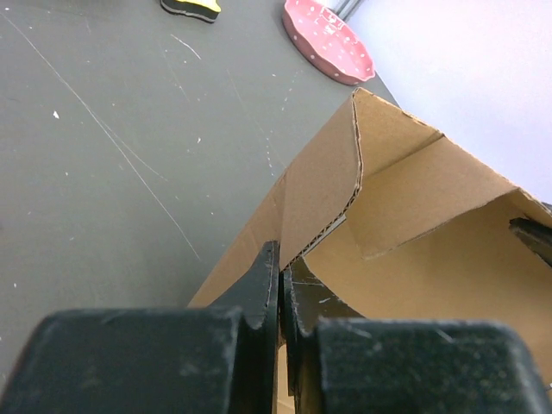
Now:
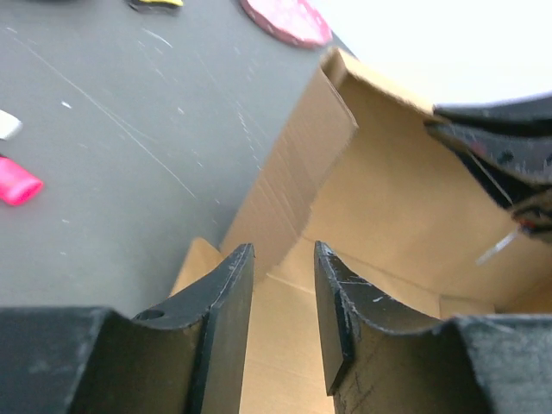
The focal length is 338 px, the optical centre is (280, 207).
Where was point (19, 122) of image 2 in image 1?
out of view
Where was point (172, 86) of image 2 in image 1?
[193, 107]
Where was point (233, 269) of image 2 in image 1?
on the gripper
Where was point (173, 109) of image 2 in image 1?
[190, 137]
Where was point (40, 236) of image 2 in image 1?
out of view
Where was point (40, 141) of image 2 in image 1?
[9, 160]
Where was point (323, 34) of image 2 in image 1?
[365, 71]
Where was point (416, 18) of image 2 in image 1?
[468, 70]
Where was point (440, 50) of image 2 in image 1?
[490, 109]
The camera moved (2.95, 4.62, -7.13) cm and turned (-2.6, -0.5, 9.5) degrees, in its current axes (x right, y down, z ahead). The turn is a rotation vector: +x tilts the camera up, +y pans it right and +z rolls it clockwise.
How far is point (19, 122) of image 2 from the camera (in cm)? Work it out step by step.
Match in image 1: out of view, so can't triangulate
Depth ≈ 28.2 cm
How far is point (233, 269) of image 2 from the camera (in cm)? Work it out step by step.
Match in image 1: it moves with the camera, so can't triangulate
Depth ≈ 11.1 cm
